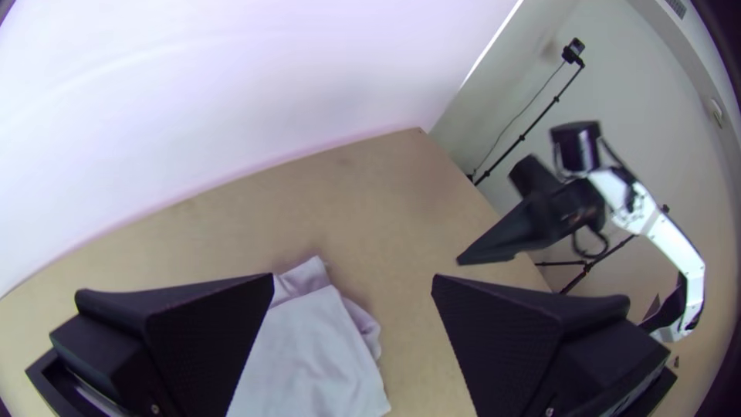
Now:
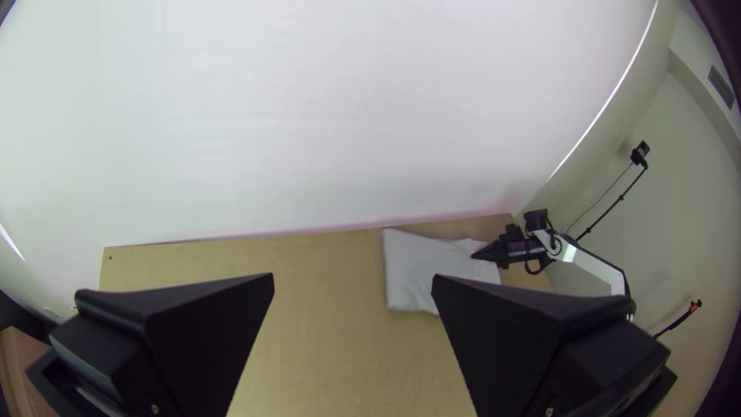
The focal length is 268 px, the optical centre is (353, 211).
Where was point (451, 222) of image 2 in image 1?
[327, 154]
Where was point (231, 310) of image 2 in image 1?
on the gripper
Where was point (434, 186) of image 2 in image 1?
[275, 108]
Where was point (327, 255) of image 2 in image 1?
[142, 257]
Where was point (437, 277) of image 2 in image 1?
on the gripper
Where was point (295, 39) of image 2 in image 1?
out of view
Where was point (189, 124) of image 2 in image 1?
out of view
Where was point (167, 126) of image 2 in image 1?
out of view
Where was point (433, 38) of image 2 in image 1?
out of view
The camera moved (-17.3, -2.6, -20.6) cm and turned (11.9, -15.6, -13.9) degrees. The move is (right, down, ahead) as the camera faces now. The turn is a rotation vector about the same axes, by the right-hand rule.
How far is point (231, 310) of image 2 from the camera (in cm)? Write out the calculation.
Same point in image 1: it moves with the camera, so can't triangulate
Estimated depth: about 7.1 cm
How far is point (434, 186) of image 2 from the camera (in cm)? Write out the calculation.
Same point in image 1: (275, 108)
Lens distortion: too large to triangulate
Estimated depth: about 61.1 cm
